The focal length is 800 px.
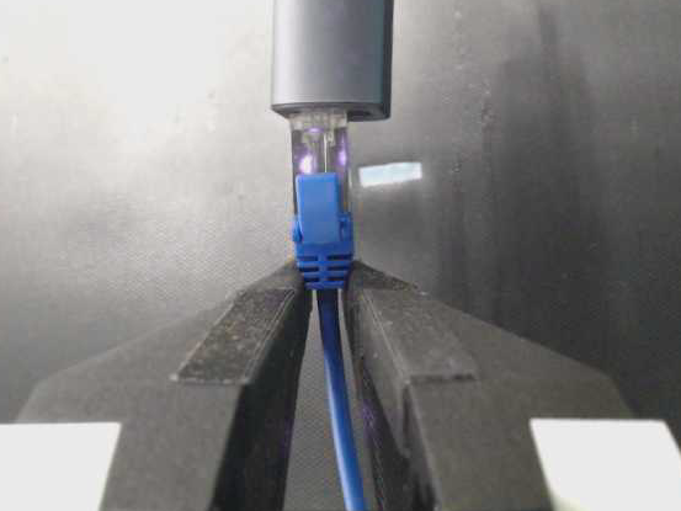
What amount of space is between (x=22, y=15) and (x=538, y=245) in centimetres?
19.1

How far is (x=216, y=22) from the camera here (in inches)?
10.24

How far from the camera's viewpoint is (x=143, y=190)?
0.245 m

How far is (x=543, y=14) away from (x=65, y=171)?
6.12 inches

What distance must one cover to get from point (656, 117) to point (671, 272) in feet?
0.149

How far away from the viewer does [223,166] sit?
0.243 metres

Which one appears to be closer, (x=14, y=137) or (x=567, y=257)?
(x=567, y=257)

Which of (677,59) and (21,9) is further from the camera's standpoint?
(21,9)

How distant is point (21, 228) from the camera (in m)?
0.248

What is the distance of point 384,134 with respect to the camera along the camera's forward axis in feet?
0.778

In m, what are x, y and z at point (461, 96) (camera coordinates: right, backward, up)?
(0.036, -0.237, 0.047)

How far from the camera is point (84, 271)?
239 mm

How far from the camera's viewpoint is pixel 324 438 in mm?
210

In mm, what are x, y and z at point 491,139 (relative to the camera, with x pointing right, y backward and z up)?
(44, -231, 33)

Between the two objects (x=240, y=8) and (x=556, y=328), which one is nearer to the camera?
(x=556, y=328)

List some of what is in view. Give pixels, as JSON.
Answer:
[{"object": "LAN cable", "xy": [336, 414]}, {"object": "hub", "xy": [333, 32]}]

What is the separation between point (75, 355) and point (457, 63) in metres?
0.142

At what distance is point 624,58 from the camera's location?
0.233 m
